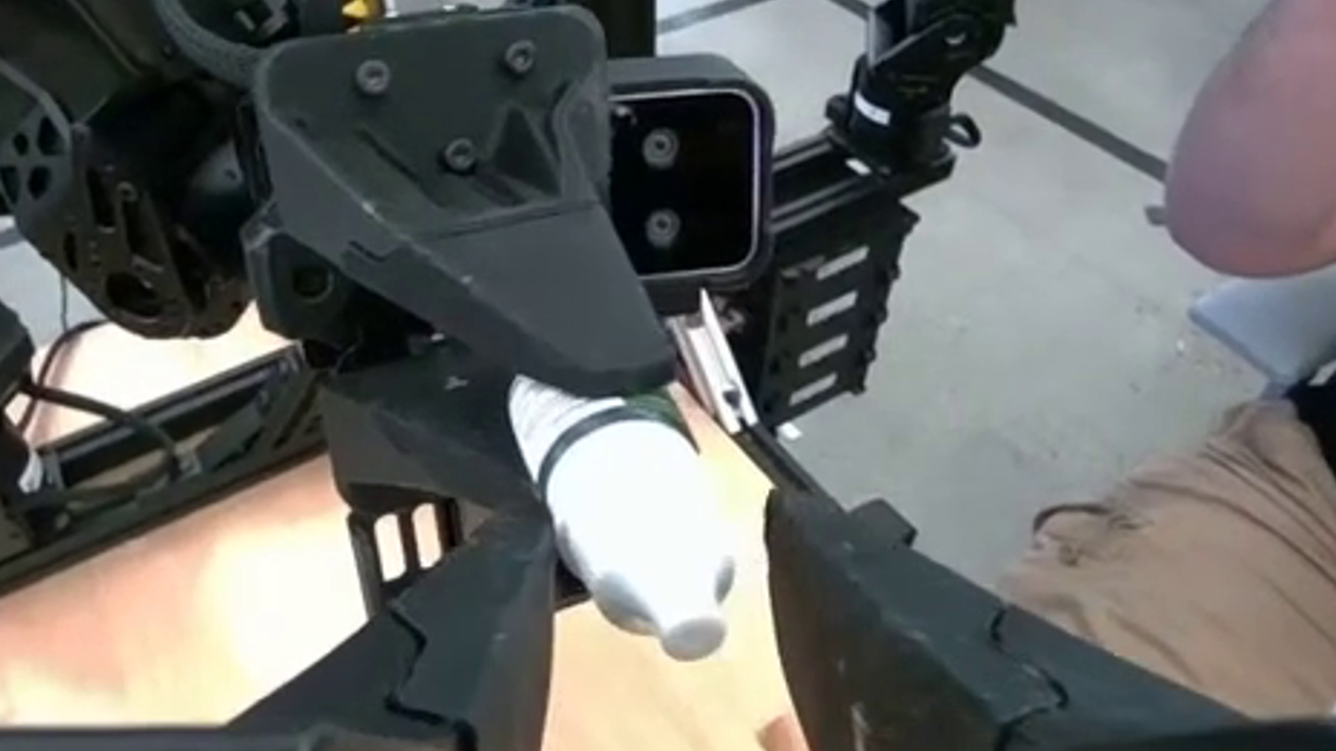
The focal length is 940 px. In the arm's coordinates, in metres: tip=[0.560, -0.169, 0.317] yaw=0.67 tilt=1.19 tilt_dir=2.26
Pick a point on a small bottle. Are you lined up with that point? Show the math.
Small bottle: at (620, 496)
Where the gripper would land, going straight down: (654, 516)
Gap right in the image: about -0.004 m
Gap up in the image: about -0.011 m (measured parallel to the ground, though from here the point appears above the landing spot)
Image right, in the arm's axes = (cos(yaw), sin(yaw)) = (cos(0.67), sin(0.67)) = (0.784, 0.621)
Image up, in the arm's axes = (-sin(yaw), cos(yaw)) = (-0.621, 0.784)
Move = gap right * image right + gap up * image up = -0.004 * (0.784, 0.621) + (-0.011) * (-0.621, 0.784) = (0.004, -0.011) m
New position = tip + move = (0.560, -0.169) + (0.004, -0.011) = (0.564, -0.180) m
Length of the move = sqrt(0.004^2 + (-0.011)^2) = 0.012 m
Lined up (within 0.02 m)? 0.012 < 0.02, so yes
